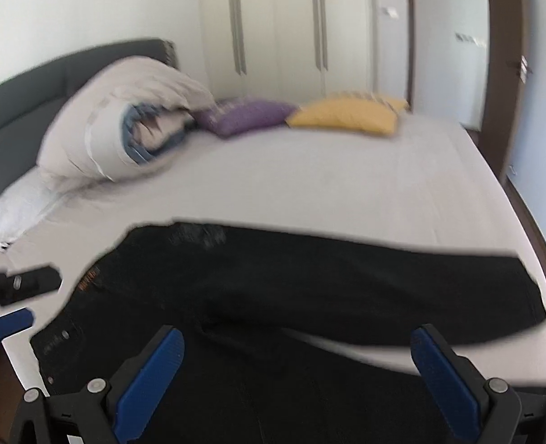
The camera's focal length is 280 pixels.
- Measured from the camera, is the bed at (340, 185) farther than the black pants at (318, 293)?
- Yes.
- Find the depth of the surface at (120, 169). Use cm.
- 76.8cm.
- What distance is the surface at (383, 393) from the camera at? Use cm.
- 22.5cm.
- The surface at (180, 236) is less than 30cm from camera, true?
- No.
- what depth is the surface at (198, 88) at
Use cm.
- 119.6cm.
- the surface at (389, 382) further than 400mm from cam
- No.
